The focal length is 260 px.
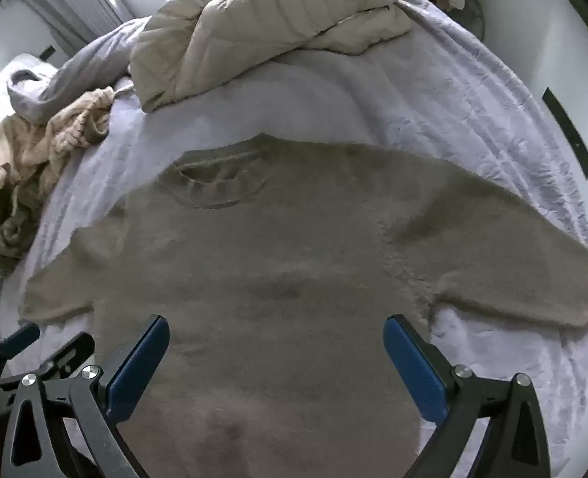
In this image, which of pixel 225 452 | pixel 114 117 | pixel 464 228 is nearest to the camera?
pixel 225 452

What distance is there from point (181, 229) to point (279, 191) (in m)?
0.122

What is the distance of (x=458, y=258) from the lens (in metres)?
0.220

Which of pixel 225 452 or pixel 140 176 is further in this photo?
pixel 140 176

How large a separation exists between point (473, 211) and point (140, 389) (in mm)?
313

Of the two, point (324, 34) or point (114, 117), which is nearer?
point (324, 34)

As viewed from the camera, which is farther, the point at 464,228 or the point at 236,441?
the point at 464,228

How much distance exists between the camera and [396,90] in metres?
0.286

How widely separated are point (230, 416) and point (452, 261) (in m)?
0.273

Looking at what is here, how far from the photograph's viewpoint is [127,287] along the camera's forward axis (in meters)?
0.268

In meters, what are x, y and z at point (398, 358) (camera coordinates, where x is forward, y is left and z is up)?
(0.097, -0.047, -0.052)

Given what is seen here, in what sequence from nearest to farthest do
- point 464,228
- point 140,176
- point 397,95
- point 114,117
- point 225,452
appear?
point 225,452 < point 464,228 < point 397,95 < point 140,176 < point 114,117

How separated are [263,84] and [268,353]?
0.353 meters

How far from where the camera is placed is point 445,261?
0.731 feet

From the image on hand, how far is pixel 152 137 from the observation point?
34.9cm

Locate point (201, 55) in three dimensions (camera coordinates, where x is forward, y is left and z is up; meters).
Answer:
(0.282, 0.129, 0.268)

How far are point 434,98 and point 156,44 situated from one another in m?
0.439

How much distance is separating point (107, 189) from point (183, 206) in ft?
0.642

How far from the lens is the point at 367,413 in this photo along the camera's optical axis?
19.2 centimetres

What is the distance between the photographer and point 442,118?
26.2 cm

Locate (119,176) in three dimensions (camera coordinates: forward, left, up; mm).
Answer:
(344, 289, 107)

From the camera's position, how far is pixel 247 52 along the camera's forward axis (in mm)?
296

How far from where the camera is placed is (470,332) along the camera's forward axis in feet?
0.640
